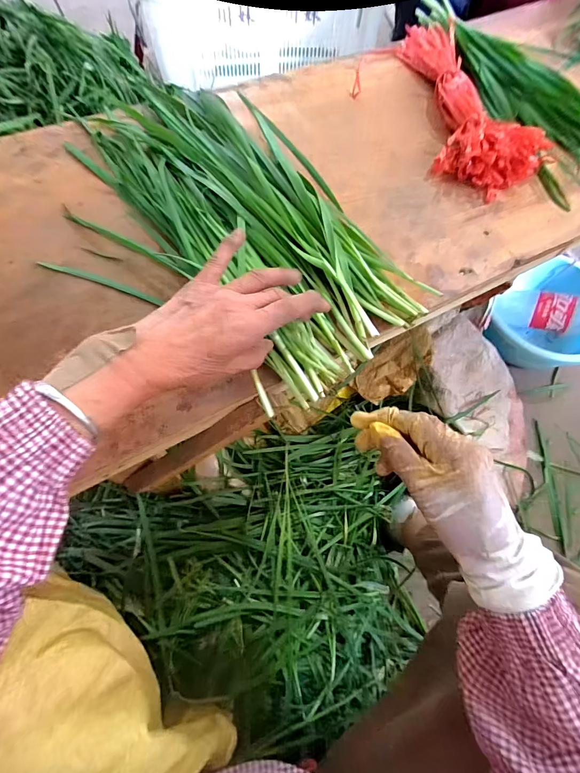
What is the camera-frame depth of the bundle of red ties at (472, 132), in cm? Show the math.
Edges: (408, 27), (534, 176)
Physical size across the line of sight ~ 26.4 cm
Size in pixels = sqrt((534 - 408)**2 + (176 - 27)**2) = 195 px
Focal length ~ 350 px
Depth = focal length * physical size / size in pixels = 350 * 26.4 / 195 = 47.4 cm
